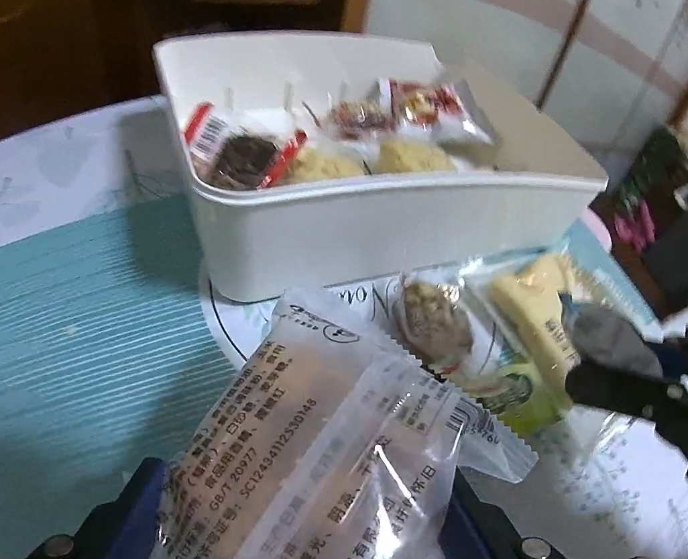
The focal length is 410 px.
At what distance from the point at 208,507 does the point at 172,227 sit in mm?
215

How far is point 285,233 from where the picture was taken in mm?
190

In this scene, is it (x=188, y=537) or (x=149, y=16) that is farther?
(x=149, y=16)

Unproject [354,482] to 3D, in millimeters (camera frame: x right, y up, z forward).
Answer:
(3, -46, 87)

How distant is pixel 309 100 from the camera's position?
1.292ft

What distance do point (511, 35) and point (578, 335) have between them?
1.150 m

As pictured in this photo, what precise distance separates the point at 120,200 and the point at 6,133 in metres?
1.306

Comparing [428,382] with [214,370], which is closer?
[428,382]

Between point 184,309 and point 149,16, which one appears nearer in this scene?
point 184,309

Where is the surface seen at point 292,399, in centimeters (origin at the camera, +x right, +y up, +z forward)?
(-1.3, -3.1, 10.3)

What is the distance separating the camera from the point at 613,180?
6.338 ft

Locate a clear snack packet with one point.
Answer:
[295,494]

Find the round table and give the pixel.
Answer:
[27,346]

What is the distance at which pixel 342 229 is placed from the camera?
0.205 meters

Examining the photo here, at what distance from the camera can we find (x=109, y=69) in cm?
108.7

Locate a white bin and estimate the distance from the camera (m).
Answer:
(382, 225), 0.216 m

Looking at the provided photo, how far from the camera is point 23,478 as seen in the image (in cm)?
13.7

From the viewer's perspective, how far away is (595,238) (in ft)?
1.253

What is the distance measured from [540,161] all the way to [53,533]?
442mm

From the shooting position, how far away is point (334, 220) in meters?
0.197
